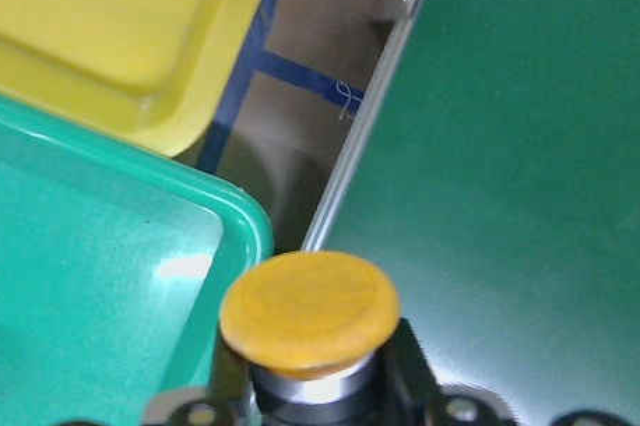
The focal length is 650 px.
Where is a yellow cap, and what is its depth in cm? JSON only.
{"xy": [306, 313], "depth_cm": 13.8}
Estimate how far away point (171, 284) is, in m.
0.305
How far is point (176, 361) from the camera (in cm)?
30.9
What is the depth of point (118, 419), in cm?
31.7
